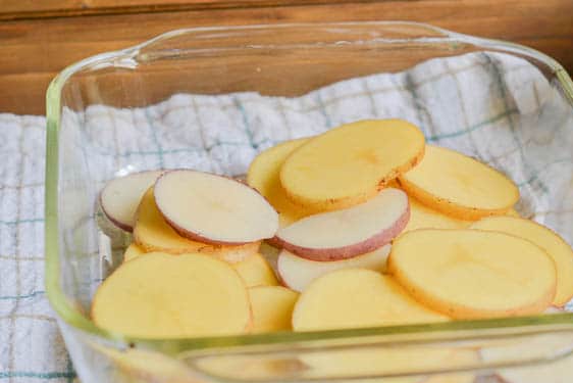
Lengthwise, the yellow potato slice near (474, 273) comes in at around 0.059 m.
The distance separating the glass dish rim near (361, 332) and the yellow potato slice near (474, 273) is roughly 0.070 m.
The distance between the lens and the glass dish rim near (361, 332) is 0.457 m.
